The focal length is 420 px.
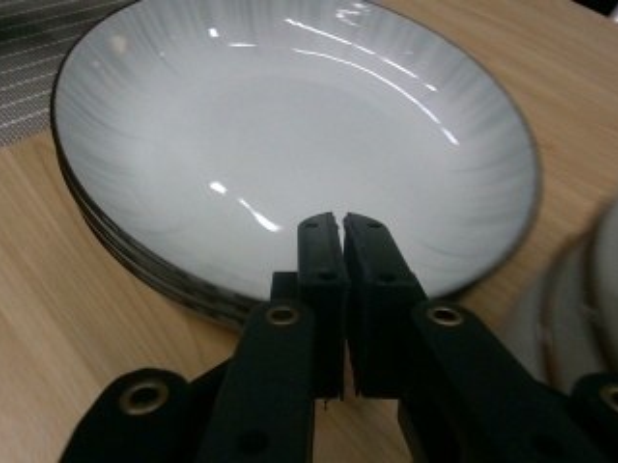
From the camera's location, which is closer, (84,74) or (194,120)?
(84,74)

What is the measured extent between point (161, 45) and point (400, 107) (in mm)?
119

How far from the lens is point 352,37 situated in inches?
8.68

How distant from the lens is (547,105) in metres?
0.285

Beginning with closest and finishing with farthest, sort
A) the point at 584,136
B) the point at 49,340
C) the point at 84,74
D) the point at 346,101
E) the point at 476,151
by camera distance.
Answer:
the point at 49,340 < the point at 84,74 < the point at 476,151 < the point at 346,101 < the point at 584,136

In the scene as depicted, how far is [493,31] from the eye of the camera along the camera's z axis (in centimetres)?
34.0

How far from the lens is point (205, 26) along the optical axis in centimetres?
20.6

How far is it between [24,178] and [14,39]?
0.358 ft

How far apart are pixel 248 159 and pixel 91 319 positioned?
0.299 feet

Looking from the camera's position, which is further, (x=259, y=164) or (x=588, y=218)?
(x=588, y=218)

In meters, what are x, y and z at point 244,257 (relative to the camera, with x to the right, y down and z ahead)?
(-0.025, 0.010, 0.162)

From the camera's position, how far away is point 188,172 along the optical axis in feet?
0.582

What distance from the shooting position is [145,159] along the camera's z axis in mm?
173

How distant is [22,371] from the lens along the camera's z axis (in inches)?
5.04

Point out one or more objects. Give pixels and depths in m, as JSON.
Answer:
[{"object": "plates", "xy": [294, 124], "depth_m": 0.202}]

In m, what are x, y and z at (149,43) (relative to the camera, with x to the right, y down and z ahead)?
(-0.072, -0.086, 0.188)

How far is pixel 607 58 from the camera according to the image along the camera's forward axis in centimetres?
34.8

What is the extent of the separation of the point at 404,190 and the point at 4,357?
6.43 inches
